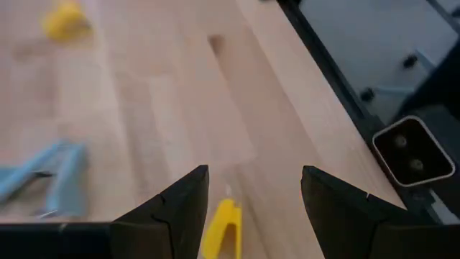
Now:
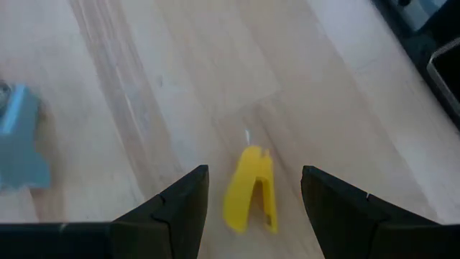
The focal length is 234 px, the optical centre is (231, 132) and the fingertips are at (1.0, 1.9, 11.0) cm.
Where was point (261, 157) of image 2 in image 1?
[235, 207]
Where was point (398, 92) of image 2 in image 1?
[349, 160]
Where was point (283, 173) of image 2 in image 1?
[253, 224]
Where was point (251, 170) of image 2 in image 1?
[225, 216]
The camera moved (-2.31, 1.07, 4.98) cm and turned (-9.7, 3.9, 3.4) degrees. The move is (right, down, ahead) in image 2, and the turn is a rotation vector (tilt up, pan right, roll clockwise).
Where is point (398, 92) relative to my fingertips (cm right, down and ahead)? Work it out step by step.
In image 1: (349, 160)
Lens distortion: small
Corrected for the turn = (349, 160) rotated by (9.7, -3.9, -3.4) degrees = (330, 114)
Disparity in x = 330 − 398 = -68 px
Pixels from centre = 330 − 231 = 99 px
Depth = (focal length × move right − pixels from centre × move ahead) ÷ disparity = (234 × (-2.31) − 99 × 4.98) ÷ (-68) = (-540.54 − 493.02) ÷ (-68) = -1033.56 ÷ (-68) = 15.2 cm
Right of the camera = (x − centre x) × depth ÷ focal length = (398 − 231) × 15.2 ÷ 234 = 10.8 cm
Down from the camera = (y − centre y) × depth ÷ focal length = (92 − 132) × 15.2 ÷ 234 = -2.6 cm
Offset = (right, down, depth) − fingertips = (10.8, -2.6, 15.2) − (1.0, 1.9, 11.0) = (9.8, -4.5, 4.2) cm
Between the fingers? no
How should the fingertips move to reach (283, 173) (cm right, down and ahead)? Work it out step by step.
In image 1: (253, 224)
Lens distortion: small
Corrected for the turn = (253, 224) rotated by (9.7, -3.9, -3.4) degrees = (240, 180)
Disparity in x = 240 − 283 = -43 px
Pixels from centre = 240 − 231 = 9 px
Depth = (focal length × move right − pixels from centre × move ahead) ÷ disparity = (234 × (-2.31) − 9 × 4.98) ÷ (-43) = (-540.54 − 44.82) ÷ (-43) = -585.36 ÷ (-43) = 13.6 cm
Right of the camera = (x − centre x) × depth ÷ focal length = (283 − 231) × 13.6 ÷ 234 = 3.0 cm
Down from the camera = (y − centre y) × depth ÷ focal length = (173 − 132) × 13.6 ÷ 234 = 2.4 cm
Offset = (right, down, depth) − fingertips = (3.0, 2.4, 13.6) − (1.0, 1.9, 11.0) = (2.0, 0.5, 2.6) cm
Between the fingers? no
